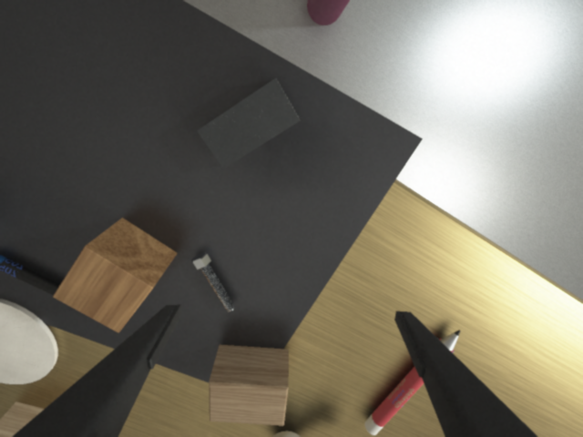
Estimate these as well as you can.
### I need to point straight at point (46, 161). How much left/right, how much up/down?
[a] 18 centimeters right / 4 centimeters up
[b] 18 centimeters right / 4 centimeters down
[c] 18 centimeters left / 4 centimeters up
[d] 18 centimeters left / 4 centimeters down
c

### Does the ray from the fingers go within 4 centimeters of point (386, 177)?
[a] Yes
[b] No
b

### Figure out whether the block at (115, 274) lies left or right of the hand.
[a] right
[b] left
b

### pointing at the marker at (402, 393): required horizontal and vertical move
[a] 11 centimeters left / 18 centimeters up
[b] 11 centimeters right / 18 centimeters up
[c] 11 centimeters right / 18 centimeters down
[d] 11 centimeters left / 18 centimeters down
c

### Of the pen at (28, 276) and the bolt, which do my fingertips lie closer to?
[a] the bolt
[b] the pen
a

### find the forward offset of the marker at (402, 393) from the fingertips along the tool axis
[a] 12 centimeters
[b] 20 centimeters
a

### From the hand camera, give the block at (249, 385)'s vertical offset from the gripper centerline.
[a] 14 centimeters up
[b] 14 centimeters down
b

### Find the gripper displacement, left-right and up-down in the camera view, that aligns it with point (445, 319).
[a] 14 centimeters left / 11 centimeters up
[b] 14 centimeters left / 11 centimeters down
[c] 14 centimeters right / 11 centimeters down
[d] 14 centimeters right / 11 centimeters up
c

